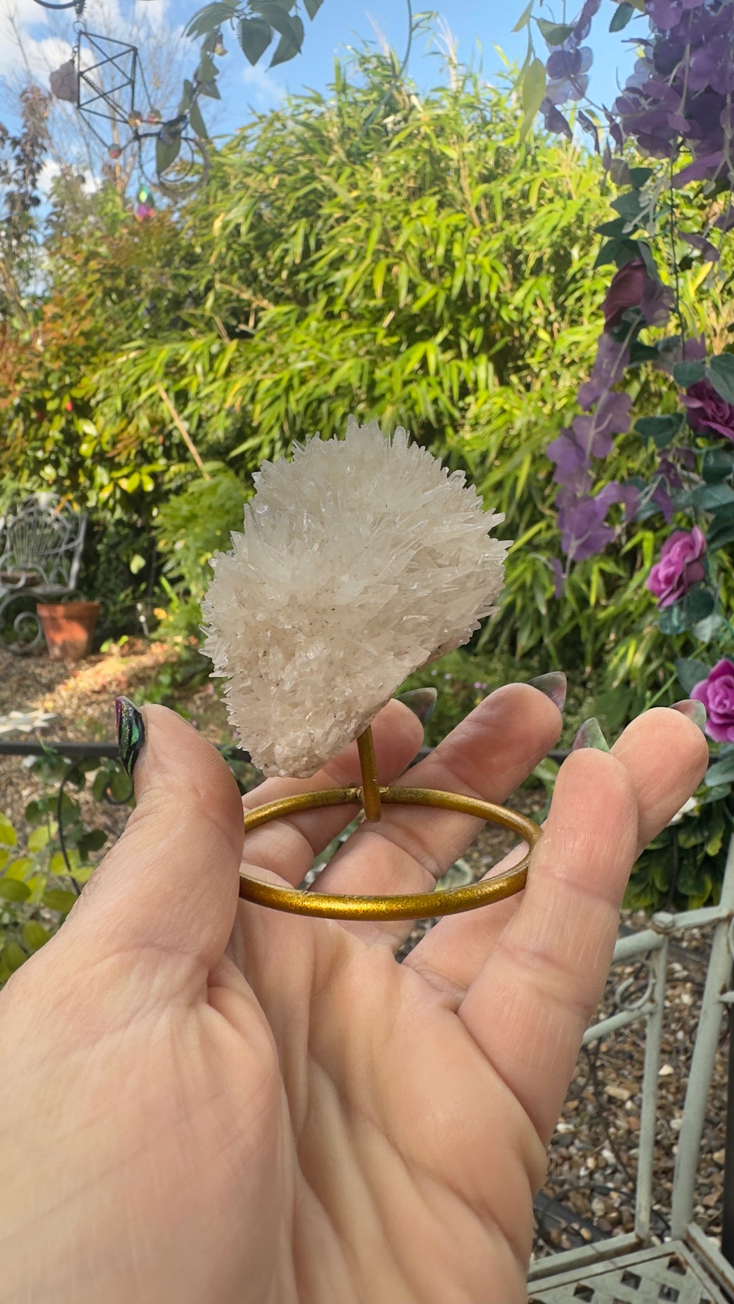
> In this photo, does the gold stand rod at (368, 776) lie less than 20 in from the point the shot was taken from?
Yes.
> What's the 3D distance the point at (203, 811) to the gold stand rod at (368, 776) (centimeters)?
4.7 cm.
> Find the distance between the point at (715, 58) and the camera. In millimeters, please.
281 mm.
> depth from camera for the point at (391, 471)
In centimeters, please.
21.7 cm.
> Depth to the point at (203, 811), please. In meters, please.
0.216 m.
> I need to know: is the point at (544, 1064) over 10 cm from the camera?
Yes.
